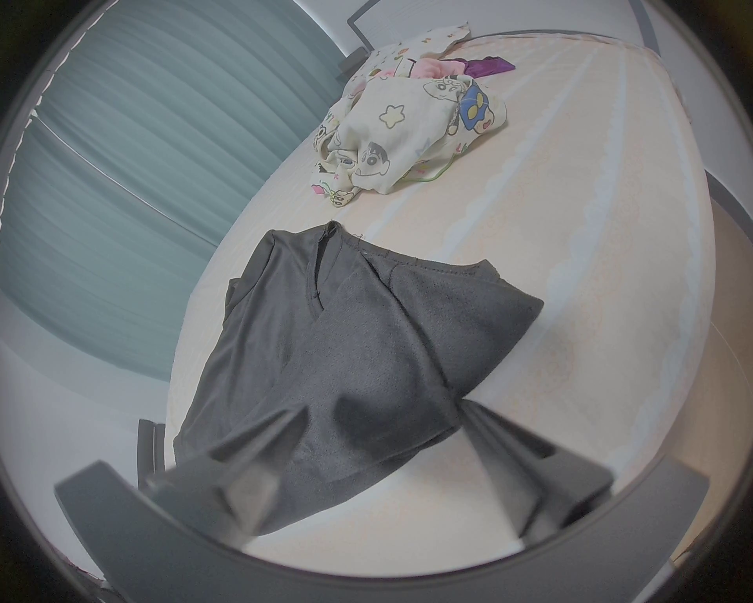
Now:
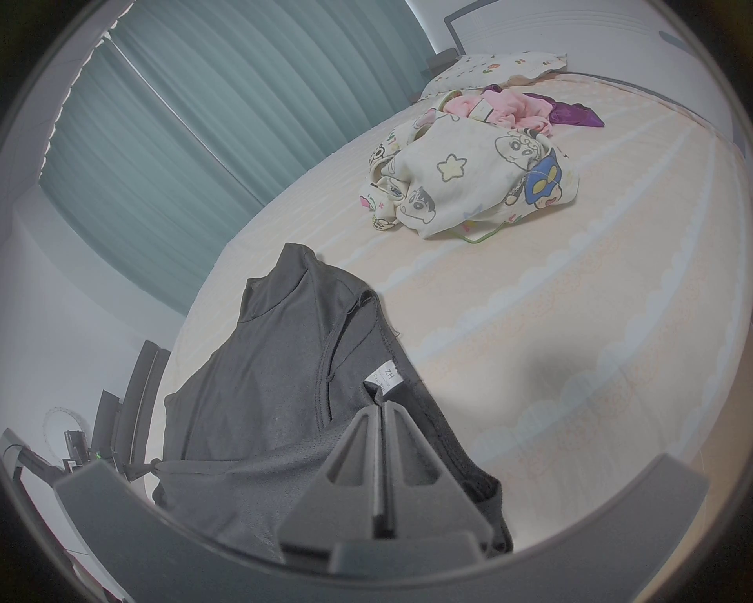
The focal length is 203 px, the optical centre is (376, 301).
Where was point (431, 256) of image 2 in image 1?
[398, 203]
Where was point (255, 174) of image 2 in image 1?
[201, 218]
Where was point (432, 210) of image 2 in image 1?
[385, 160]
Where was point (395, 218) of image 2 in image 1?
[353, 186]
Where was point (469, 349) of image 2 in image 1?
[467, 253]
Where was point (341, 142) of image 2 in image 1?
[277, 162]
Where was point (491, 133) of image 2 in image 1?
[418, 82]
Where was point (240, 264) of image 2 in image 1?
[209, 302]
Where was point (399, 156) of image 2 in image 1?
[342, 125]
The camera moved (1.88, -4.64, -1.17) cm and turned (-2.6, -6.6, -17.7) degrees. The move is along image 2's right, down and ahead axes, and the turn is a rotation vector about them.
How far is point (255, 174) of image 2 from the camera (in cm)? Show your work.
Match in image 1: (201, 218)
Lens distortion: too large to triangulate
Estimated depth ≈ 118.6 cm
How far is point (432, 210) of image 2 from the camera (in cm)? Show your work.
Match in image 1: (385, 160)
Lens distortion: too large to triangulate
Estimated depth ≈ 17.0 cm
